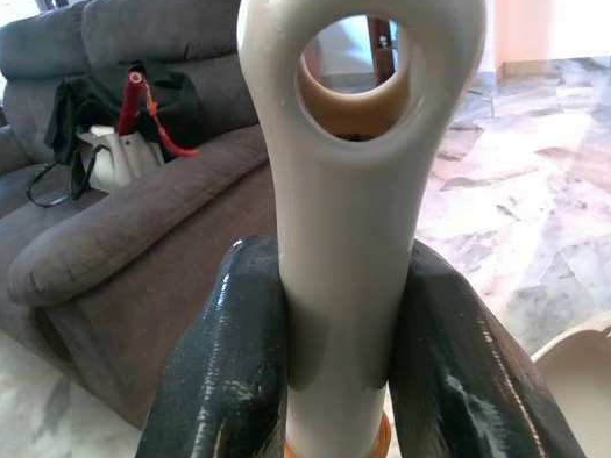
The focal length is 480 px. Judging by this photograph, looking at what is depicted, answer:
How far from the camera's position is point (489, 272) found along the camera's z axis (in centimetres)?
131.7

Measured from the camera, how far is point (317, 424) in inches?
3.56

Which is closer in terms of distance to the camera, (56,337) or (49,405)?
(56,337)

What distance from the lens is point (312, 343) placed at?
0.077m

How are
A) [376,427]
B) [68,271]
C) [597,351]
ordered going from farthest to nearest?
[68,271] > [597,351] > [376,427]

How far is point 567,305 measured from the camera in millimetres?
1154

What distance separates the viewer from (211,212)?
3.279 ft

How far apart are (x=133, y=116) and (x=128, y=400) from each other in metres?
0.609

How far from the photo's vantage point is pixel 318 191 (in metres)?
0.062

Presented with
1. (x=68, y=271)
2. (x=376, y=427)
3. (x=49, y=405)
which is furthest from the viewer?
(x=49, y=405)

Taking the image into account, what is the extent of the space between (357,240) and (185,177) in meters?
0.954

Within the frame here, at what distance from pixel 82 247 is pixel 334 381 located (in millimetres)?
858

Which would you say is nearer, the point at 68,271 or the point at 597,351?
the point at 597,351

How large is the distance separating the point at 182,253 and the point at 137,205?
13.2cm

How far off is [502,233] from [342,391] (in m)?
1.494

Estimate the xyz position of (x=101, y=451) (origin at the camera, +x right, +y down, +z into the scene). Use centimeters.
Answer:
(-47.1, 51.6, 108.5)

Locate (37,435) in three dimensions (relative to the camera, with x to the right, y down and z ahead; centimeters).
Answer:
(-66.6, 51.4, 116.5)

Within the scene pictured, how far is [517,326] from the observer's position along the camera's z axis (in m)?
1.134

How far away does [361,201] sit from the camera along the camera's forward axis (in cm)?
6.2

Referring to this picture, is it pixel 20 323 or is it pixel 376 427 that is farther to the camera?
pixel 20 323

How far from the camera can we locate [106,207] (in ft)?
2.986

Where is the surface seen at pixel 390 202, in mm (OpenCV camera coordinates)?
(12, -4, 64)

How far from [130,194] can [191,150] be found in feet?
0.674
